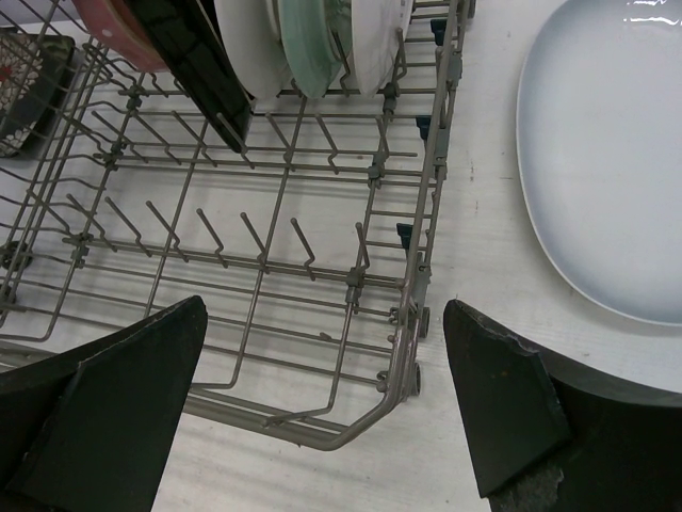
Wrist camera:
1. Of the point at column 288, row 22 and the point at column 559, row 53, which sits deeper in the scene?
The point at column 559, row 53 is deeper.
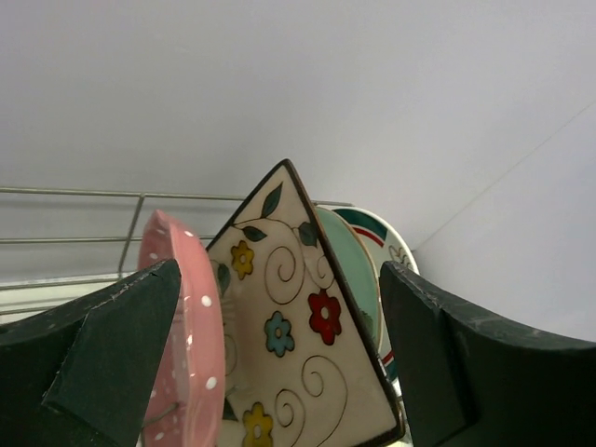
2. Of the point at column 263, row 83 and the point at column 499, row 137, which sits deeper in the scene?
The point at column 499, row 137 is deeper.
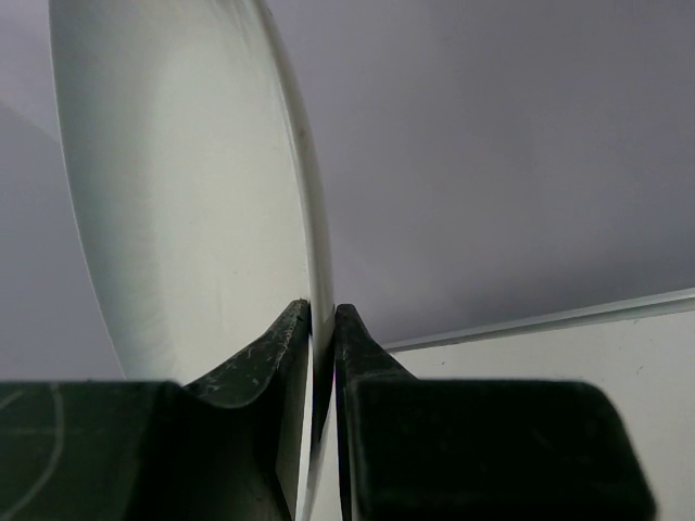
3. Of the point at column 470, row 267 and the point at column 194, row 292, which sits deeper in the scene?
The point at column 470, row 267 is deeper.
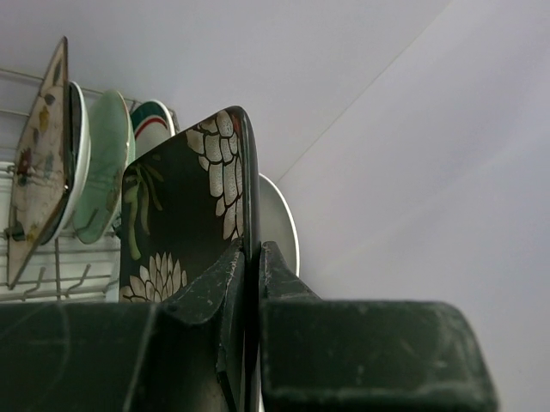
4. Of the point at column 509, row 139 and the point at column 178, row 370, which sits deeper in the scene?
The point at column 509, row 139 is deeper.
